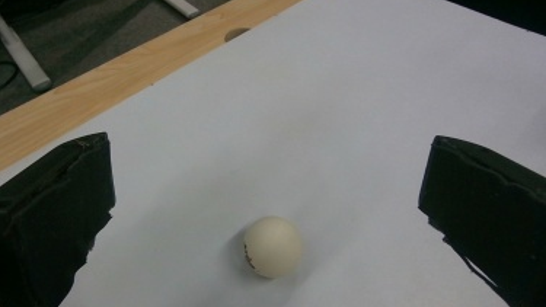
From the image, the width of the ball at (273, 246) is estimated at 1.5 in.
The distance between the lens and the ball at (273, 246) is 7.8 in.
